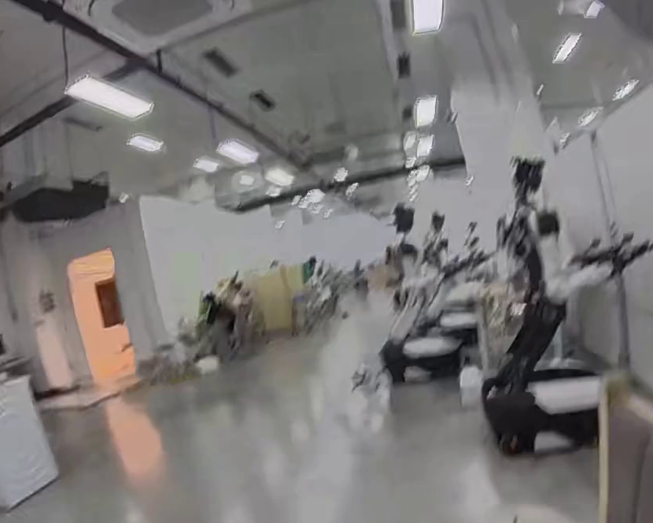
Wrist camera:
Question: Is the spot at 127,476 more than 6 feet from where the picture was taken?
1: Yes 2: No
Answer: 1

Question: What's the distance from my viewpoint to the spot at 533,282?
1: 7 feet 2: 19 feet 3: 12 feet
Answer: 1

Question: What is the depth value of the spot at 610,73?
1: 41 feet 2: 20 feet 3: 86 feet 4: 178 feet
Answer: 2

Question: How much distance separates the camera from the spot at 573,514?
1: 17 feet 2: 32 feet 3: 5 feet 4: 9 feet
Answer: 3

